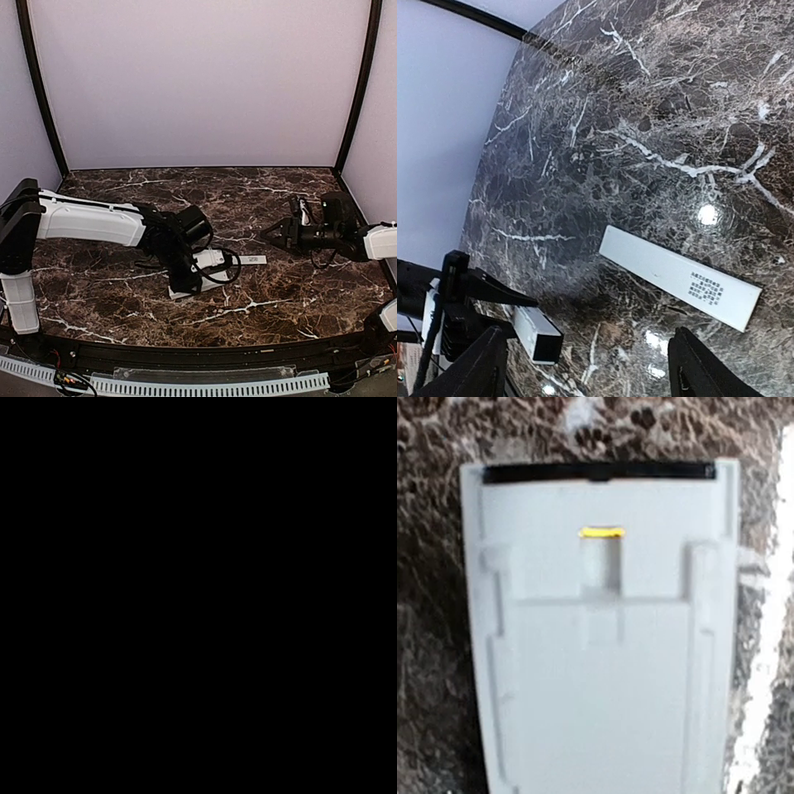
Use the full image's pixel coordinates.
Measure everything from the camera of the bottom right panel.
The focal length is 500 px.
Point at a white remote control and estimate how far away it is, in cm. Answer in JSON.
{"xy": [602, 737], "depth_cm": 5.4}
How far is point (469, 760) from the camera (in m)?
0.116
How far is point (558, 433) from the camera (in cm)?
10.9
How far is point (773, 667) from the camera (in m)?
0.117
